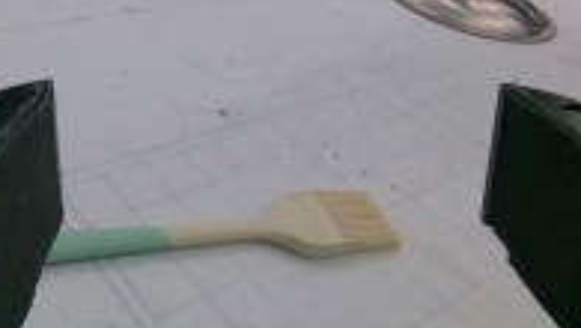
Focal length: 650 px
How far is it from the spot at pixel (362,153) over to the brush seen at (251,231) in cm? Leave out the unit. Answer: 9.1
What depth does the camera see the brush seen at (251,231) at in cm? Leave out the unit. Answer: 25.1
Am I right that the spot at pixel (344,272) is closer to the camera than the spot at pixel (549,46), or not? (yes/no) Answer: Yes
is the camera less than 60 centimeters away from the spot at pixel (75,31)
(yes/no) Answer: Yes
